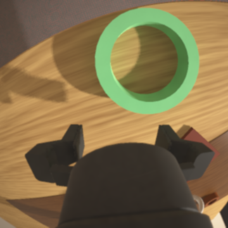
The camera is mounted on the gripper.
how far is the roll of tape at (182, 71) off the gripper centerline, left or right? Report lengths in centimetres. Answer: Close to 7 centimetres right.
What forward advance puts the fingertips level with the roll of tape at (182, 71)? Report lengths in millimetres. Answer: Close to 36 millimetres.
